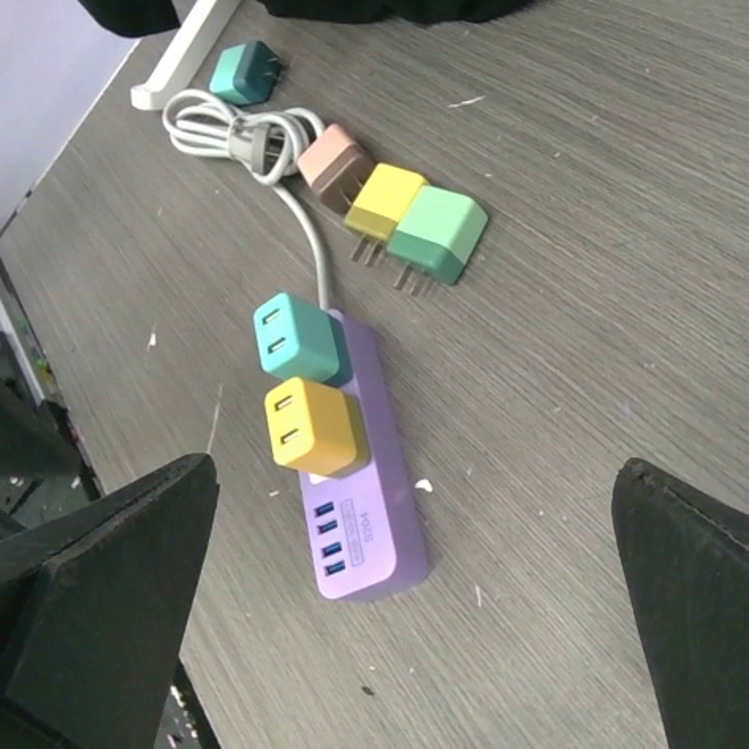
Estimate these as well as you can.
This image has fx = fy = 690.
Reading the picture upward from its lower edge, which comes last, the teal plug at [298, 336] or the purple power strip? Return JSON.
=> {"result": "the teal plug"}
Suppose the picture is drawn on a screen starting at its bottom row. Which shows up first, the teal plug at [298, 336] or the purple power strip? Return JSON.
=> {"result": "the purple power strip"}
